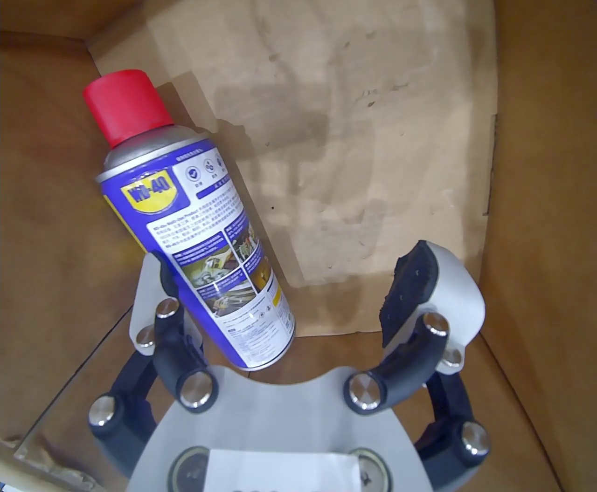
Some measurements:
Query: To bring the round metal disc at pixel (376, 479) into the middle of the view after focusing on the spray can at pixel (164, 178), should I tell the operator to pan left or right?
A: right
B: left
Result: A: right
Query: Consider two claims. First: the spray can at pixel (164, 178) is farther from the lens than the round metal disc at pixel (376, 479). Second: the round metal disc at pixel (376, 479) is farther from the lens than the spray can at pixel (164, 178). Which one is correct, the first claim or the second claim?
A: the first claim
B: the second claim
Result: A: the first claim
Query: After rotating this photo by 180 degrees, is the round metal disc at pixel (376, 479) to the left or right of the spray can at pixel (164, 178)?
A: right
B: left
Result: B: left
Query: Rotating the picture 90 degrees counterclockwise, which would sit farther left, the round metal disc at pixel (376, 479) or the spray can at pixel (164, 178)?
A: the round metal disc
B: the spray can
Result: B: the spray can
